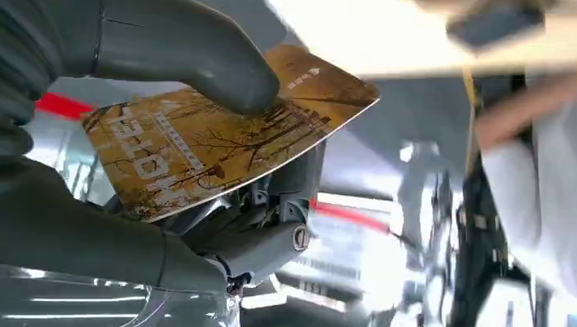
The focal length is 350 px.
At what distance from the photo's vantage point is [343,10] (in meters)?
0.376

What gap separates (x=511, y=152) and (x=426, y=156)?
281.3 cm

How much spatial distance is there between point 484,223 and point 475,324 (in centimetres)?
47.4

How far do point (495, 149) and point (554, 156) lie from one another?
100 millimetres

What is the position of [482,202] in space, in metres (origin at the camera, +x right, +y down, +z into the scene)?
(0.968, 0.195, 1.787)

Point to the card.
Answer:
[216,137]

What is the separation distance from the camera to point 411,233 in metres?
3.264

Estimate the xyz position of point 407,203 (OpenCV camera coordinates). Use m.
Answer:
(1.107, 0.371, 3.323)

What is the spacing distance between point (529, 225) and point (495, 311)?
1.166 m

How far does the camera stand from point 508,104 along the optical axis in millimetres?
718

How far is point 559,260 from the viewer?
2.293 feet

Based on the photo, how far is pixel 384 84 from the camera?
2275mm

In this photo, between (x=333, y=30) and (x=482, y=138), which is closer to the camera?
(x=333, y=30)

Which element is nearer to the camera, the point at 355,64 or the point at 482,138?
the point at 355,64

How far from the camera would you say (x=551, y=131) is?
712 mm

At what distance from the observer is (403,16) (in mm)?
372

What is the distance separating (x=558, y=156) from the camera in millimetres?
700

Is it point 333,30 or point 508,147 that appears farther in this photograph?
point 508,147
